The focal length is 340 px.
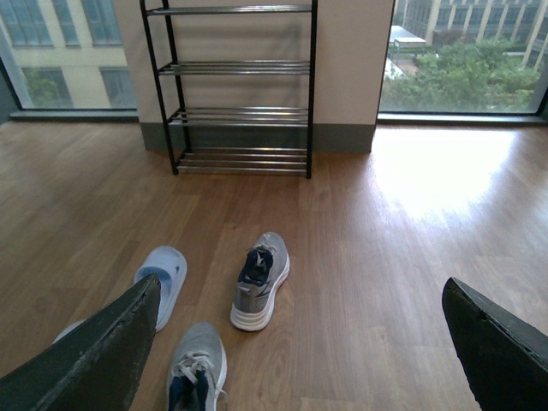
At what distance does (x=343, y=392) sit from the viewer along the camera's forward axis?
0.597 meters

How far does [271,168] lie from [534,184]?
95.9cm

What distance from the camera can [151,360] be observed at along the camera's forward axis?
650mm

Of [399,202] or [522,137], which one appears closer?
[399,202]

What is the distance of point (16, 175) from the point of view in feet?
4.245

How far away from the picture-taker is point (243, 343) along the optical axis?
0.679 meters

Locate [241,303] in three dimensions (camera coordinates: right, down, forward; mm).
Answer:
(-65, 189, 686)

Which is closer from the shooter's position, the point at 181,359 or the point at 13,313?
the point at 181,359

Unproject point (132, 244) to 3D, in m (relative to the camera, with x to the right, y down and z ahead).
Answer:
(-0.392, 0.096, 0.939)

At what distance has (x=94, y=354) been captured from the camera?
0.222 ft

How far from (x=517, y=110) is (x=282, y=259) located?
166.5 centimetres

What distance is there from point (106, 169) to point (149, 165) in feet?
0.538

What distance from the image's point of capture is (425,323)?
711 millimetres

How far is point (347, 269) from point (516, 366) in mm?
794

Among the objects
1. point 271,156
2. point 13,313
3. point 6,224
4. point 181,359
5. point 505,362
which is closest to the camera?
point 505,362

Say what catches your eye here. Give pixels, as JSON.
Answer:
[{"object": "shoe rack", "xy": [240, 94]}]

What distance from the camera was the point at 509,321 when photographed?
79 millimetres

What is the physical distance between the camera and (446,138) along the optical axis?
1.590 m
